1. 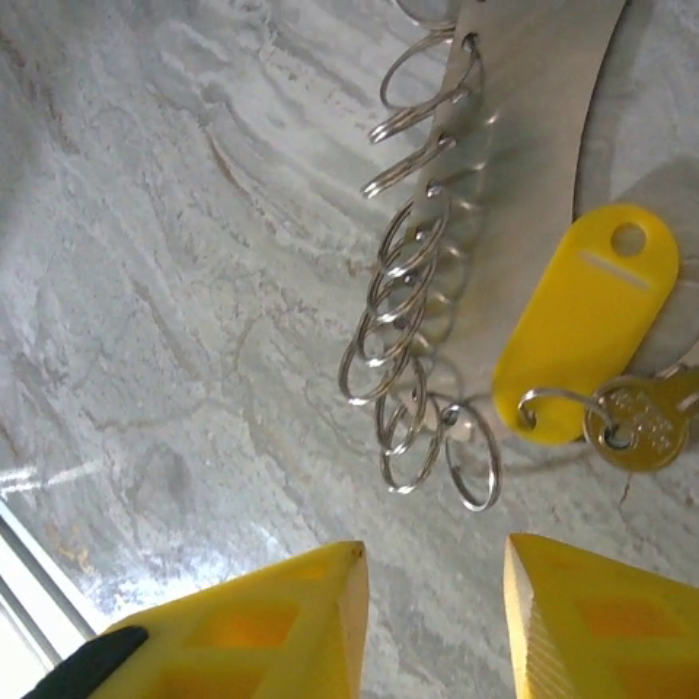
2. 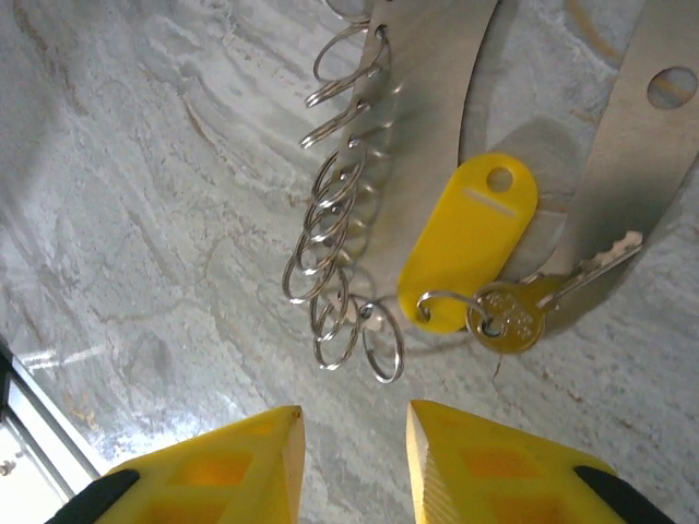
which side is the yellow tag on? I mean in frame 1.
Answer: Right.
